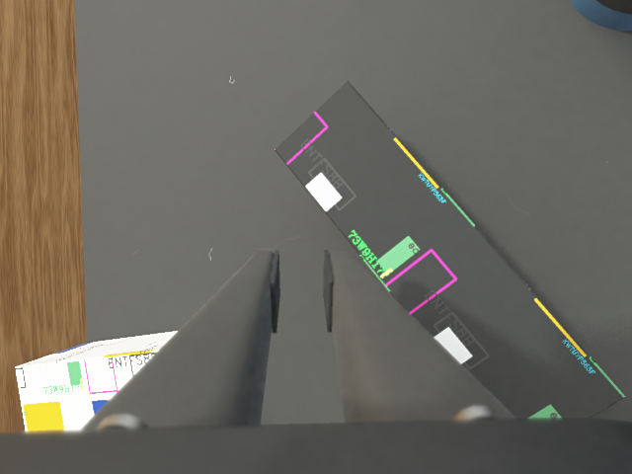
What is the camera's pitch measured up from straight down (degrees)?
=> 15
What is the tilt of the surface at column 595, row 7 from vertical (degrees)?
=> 0
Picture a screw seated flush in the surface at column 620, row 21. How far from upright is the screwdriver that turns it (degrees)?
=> 90
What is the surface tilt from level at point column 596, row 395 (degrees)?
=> 0
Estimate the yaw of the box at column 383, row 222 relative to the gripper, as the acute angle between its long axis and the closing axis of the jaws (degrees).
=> 51
